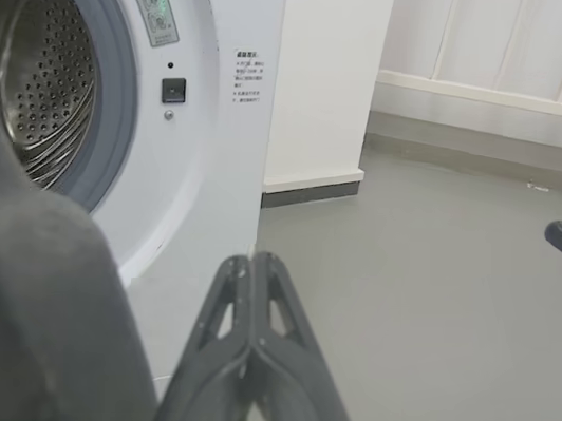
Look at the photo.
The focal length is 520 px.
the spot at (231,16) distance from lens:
1.5 feet
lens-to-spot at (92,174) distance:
1.5 feet
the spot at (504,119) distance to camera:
6.2 feet
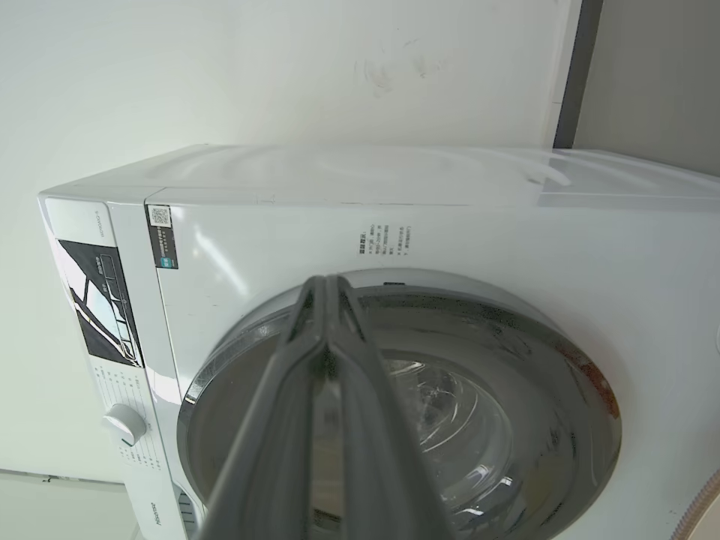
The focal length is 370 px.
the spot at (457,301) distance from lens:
1.1 feet
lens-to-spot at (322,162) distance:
1.8 feet
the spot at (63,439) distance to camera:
4.2 feet
